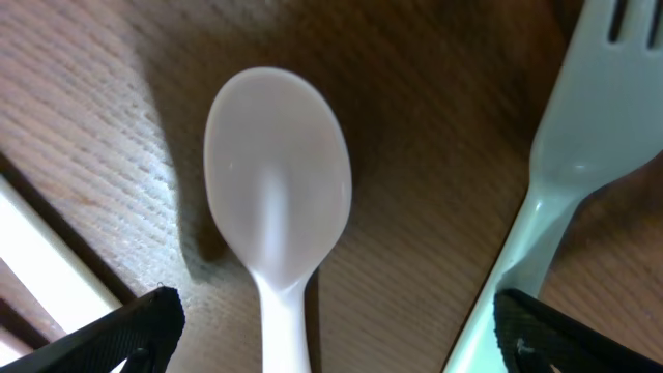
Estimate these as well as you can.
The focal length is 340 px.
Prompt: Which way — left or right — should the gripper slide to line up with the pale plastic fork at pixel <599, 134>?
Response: right

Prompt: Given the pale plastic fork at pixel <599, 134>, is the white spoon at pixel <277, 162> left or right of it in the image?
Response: left

